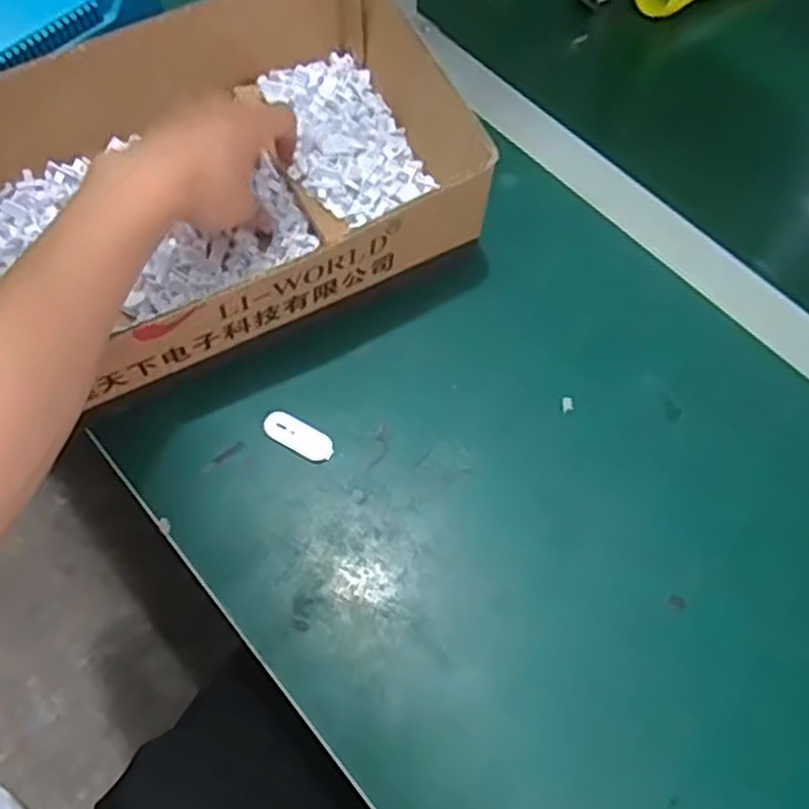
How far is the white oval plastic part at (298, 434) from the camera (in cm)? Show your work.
Opposite edges: (264, 418), (332, 456)
True span ≈ 5.1 cm
Apparent span = √((332 − 264)² + (456 − 418)²) = 78 px
Focal length ≈ 720 px
Depth = focal length × true span ÷ apparent span = 720 × 5.1 ÷ 78 = 47.1 cm
